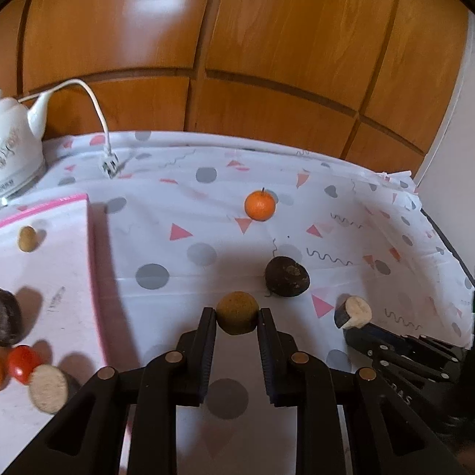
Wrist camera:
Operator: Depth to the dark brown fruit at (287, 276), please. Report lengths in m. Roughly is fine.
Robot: The depth is 0.20 meters.
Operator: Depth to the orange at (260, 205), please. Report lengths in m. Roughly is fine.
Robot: The depth is 0.27 meters.
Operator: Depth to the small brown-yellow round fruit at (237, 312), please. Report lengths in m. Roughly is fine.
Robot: The depth is 0.12 meters.
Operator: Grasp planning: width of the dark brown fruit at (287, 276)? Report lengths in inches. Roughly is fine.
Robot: Looks like 2 inches.
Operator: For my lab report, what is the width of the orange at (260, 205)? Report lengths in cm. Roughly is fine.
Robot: My estimate is 4 centimeters.
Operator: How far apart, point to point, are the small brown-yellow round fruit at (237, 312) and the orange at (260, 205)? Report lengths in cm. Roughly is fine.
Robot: It's about 18 centimeters.
